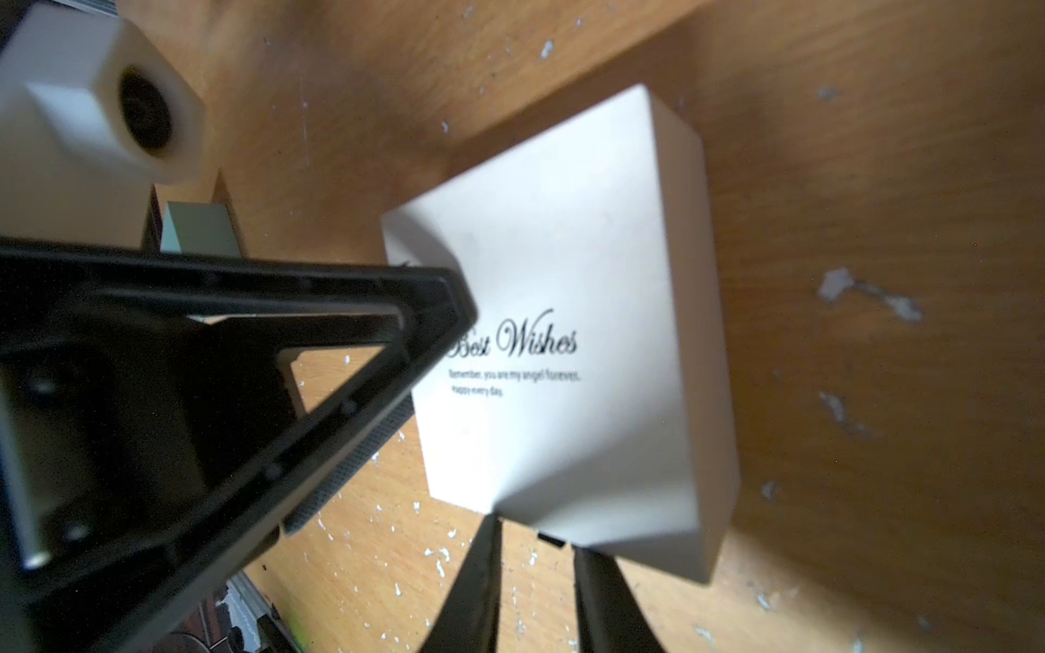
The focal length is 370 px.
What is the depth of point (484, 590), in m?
0.071
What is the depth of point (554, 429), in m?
0.078
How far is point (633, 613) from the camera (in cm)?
6.5
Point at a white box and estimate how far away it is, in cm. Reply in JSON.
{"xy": [578, 429], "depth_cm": 7.4}
